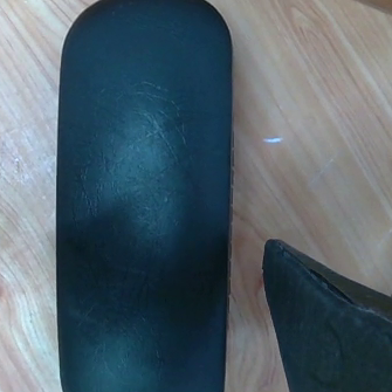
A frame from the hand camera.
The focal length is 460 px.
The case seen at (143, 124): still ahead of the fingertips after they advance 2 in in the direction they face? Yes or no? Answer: no
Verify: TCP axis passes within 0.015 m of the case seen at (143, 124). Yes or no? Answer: no
